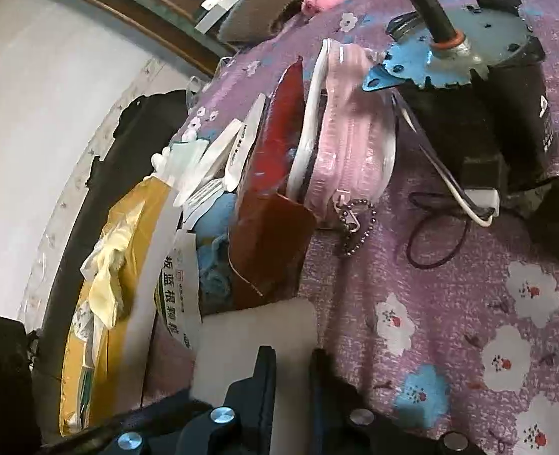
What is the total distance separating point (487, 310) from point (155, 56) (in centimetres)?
196.0

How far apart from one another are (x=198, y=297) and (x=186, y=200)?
8.7 centimetres

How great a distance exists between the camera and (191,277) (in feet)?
0.55

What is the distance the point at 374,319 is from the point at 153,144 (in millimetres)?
1379

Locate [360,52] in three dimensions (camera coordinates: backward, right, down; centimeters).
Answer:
(-12.0, 3.5, -8.0)

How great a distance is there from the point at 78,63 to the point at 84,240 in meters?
1.00

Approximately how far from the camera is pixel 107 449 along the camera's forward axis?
0.06 metres

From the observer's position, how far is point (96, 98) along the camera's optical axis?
51.39 inches

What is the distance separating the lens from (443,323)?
8.7 centimetres

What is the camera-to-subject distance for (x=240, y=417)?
73 mm

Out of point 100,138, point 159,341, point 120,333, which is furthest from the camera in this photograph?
point 100,138

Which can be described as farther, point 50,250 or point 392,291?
point 50,250

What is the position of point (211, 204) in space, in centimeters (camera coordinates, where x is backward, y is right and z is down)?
(-19.9, -4.4, -1.6)

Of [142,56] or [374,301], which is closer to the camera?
[374,301]

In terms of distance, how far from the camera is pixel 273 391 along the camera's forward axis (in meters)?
0.09

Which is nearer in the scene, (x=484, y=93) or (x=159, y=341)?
(x=484, y=93)

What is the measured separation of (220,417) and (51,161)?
1574 mm

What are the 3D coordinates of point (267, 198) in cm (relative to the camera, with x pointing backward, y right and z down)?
(-11.7, -0.5, -1.1)

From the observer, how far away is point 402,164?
130 mm

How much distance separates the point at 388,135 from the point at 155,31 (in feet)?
5.55

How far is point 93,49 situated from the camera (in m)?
1.27

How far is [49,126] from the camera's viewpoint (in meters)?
1.14

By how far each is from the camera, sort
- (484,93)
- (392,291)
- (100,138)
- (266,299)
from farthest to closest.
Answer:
1. (100,138)
2. (266,299)
3. (392,291)
4. (484,93)
